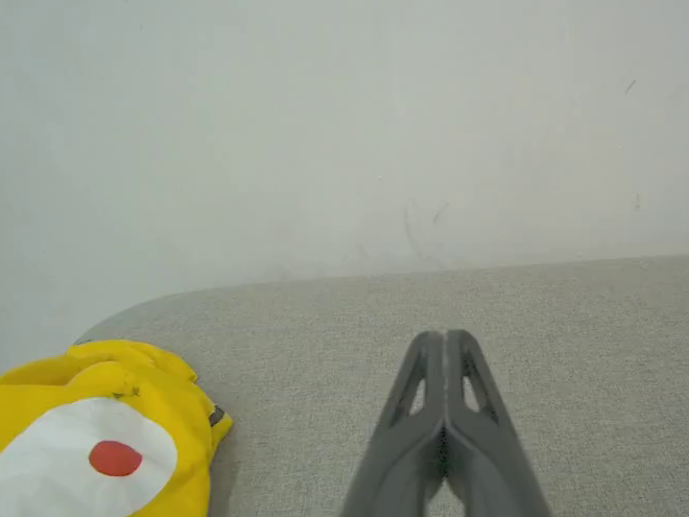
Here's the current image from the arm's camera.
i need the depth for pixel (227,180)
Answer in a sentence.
Pixel (227,180) lies at roughly 0.586 meters from the camera.
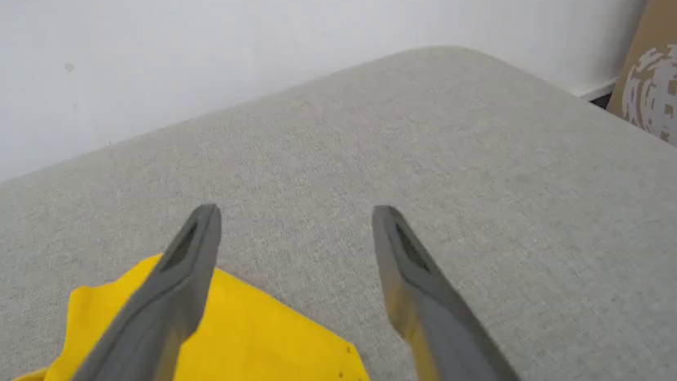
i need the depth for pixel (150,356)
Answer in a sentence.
Pixel (150,356) lies at roughly 0.068 meters from the camera.
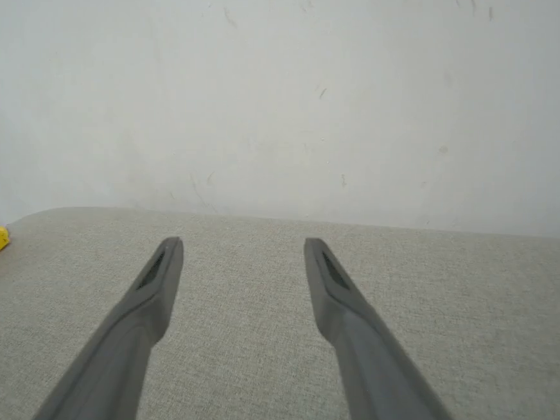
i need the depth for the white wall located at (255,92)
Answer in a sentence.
The white wall located at (255,92) lies at roughly 0.443 meters from the camera.
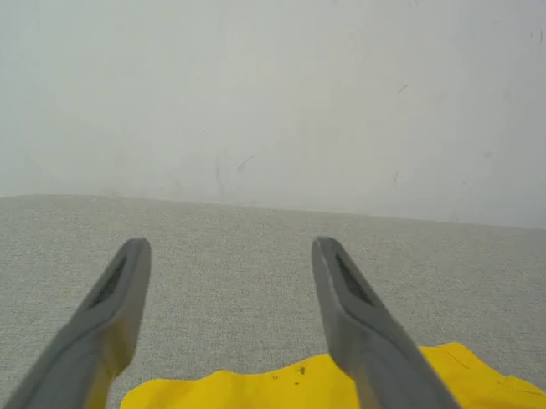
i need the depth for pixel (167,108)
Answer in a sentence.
Pixel (167,108) lies at roughly 0.545 meters from the camera.
